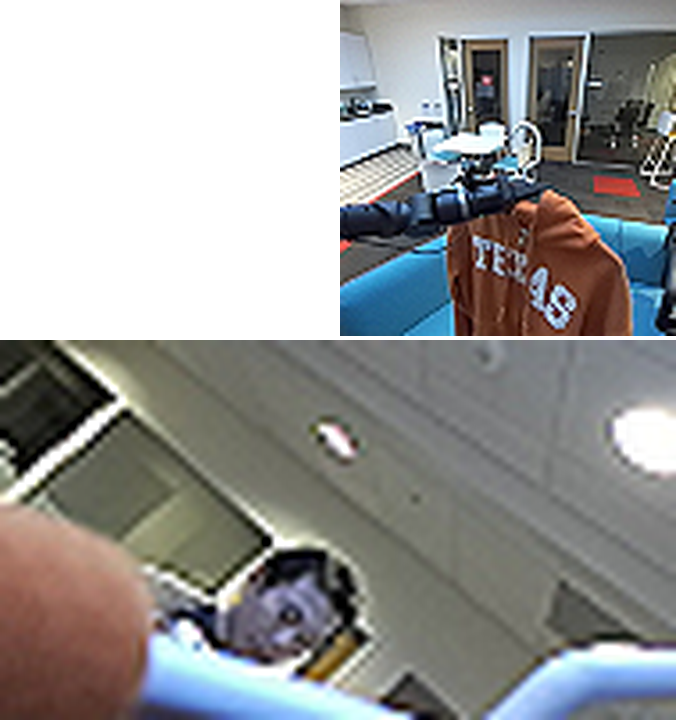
distance camera the surface at <571, 382>
=> Approx. 7.2 feet.
I'd like the distance from the camera to the surface at <462, 436>.
=> Approx. 9.3 feet.
Which one is closer to the lens, the surface at <446, 436> or the surface at <610, 367>, in this image?
=> The surface at <610, 367>.
Depth estimate for the surface at <625, 568>, please.
=> Approx. 8.3 feet.
Give the depth of the surface at <602, 390> relative to the camera.
=> Approx. 7.0 feet.
distance from camera to the surface at <539, 344>?
=> Approx. 7.2 feet.
I'm wondering how far the surface at <571, 382> is from the surface at <539, 344>.
=> Approx. 0.5 feet.
